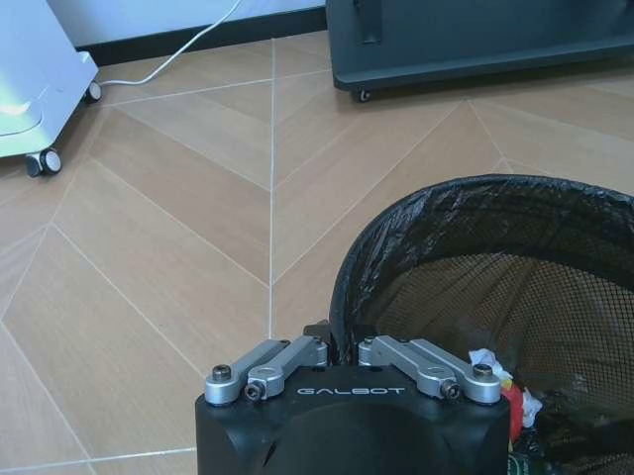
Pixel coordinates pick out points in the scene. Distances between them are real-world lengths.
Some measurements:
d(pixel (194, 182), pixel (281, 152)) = 0.172 meters.
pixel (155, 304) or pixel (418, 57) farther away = Pixel (418, 57).
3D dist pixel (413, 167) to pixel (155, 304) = 0.468 meters.
